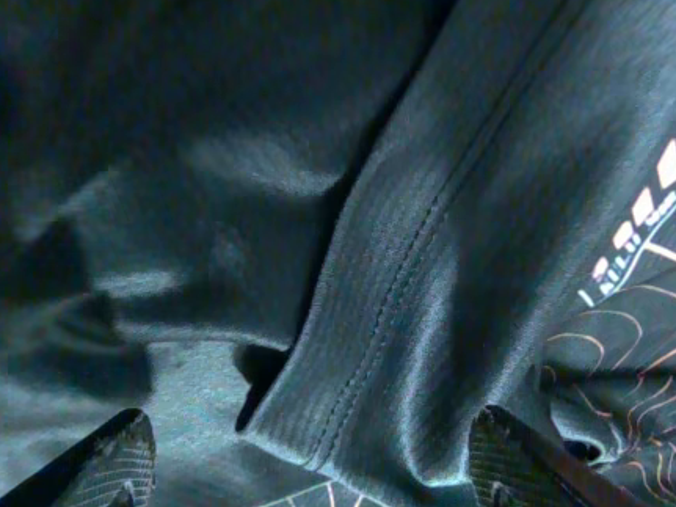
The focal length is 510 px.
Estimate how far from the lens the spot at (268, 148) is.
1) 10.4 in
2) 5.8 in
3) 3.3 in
3) 3.3 in
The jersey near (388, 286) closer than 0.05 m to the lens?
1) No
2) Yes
1) No
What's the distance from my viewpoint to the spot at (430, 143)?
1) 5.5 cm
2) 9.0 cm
2) 9.0 cm
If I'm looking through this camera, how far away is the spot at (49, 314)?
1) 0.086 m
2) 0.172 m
1) 0.086 m
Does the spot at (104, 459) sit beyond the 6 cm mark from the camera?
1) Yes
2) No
1) Yes
